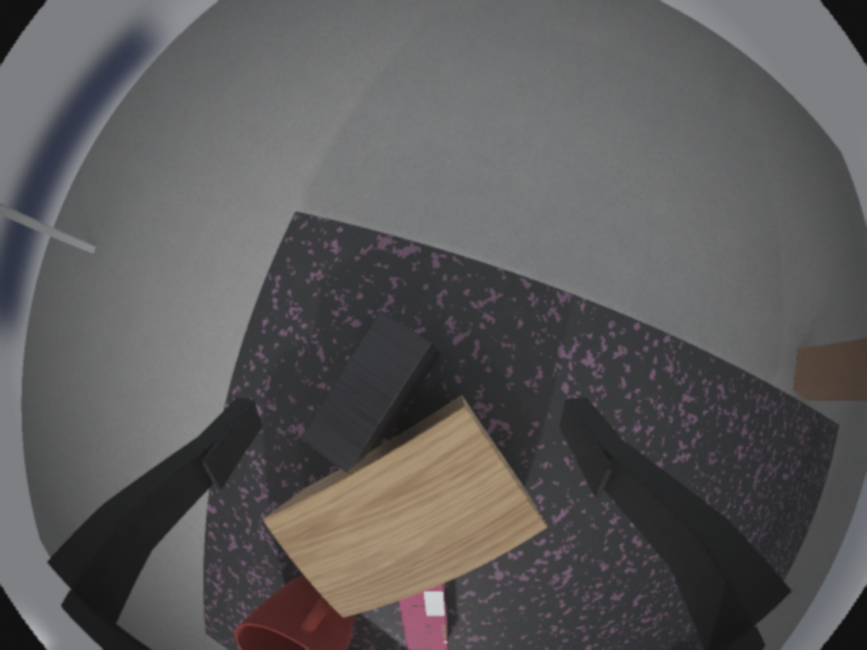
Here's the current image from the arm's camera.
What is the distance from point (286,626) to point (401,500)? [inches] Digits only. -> 6
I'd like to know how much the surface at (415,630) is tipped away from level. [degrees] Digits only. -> 0
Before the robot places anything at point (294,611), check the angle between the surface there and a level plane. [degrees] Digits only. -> 87
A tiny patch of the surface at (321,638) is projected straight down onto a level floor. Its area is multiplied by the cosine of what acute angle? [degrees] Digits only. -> 88
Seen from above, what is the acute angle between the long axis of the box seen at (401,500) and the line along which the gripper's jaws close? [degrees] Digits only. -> 33
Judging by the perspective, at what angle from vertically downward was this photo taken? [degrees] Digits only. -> 9
